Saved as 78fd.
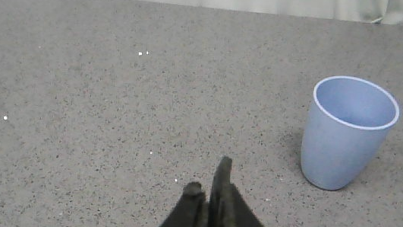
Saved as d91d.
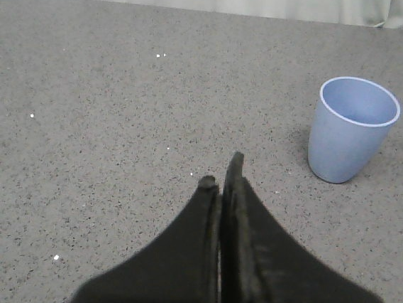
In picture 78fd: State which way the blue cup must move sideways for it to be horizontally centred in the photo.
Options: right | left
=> left
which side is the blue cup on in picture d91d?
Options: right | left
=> right
